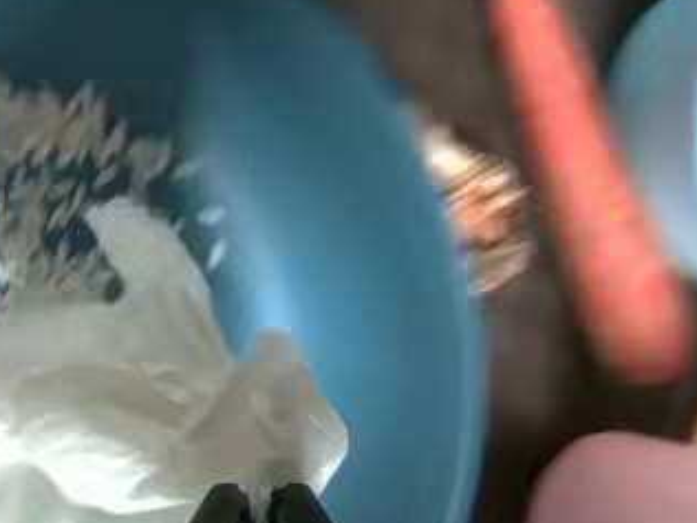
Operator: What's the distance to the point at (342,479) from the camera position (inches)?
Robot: 7.1
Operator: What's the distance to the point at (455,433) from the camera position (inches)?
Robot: 6.4
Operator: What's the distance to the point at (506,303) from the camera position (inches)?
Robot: 8.9
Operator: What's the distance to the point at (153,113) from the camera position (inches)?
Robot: 6.5
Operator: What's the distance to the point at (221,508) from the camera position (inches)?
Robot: 3.2
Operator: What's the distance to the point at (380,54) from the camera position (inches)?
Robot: 7.9
